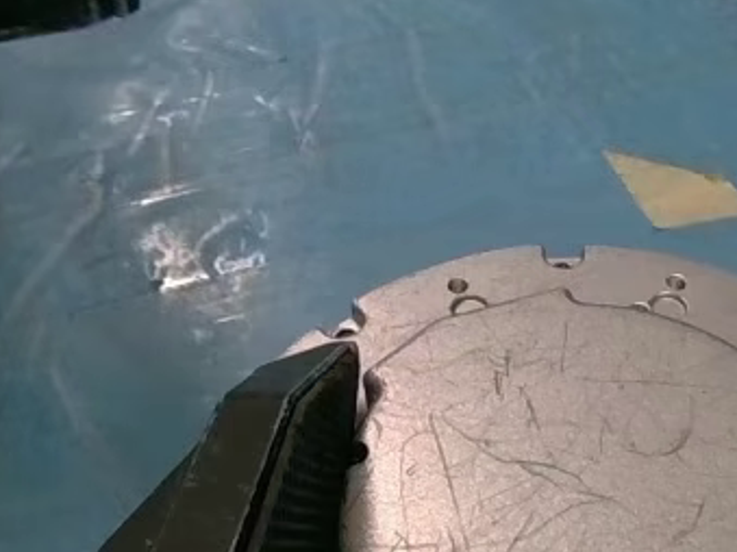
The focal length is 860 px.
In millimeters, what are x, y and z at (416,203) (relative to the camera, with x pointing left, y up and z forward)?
(-11, 16, 196)

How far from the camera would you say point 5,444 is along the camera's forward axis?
0.525 feet

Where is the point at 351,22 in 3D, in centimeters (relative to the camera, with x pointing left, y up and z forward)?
(0.5, 7.3, 25.1)

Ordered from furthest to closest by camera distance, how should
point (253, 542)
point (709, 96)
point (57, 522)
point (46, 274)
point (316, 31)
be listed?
point (316, 31) > point (709, 96) > point (46, 274) > point (57, 522) > point (253, 542)

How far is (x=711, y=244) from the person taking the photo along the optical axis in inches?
7.08

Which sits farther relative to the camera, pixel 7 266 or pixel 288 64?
pixel 288 64

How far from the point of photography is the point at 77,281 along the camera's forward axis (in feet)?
0.613

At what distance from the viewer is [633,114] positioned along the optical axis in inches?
8.41

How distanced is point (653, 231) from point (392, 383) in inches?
4.15

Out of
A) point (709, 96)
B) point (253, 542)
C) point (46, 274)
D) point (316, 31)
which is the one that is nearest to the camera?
point (253, 542)

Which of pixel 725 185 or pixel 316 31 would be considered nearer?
pixel 725 185

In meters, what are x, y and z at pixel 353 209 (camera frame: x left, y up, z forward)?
(0.003, 0.015, 0.196)

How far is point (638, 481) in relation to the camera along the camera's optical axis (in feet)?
0.277

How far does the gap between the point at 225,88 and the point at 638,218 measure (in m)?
0.113

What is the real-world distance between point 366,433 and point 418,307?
0.023 meters

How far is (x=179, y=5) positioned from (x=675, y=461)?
0.220 metres

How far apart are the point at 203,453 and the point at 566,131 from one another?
15.7 centimetres

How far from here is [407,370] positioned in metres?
0.101

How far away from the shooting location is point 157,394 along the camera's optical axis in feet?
0.540

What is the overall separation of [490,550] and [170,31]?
0.681ft

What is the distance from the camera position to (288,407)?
0.083 meters

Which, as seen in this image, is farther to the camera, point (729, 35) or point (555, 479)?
point (729, 35)

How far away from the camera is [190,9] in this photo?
0.260 metres
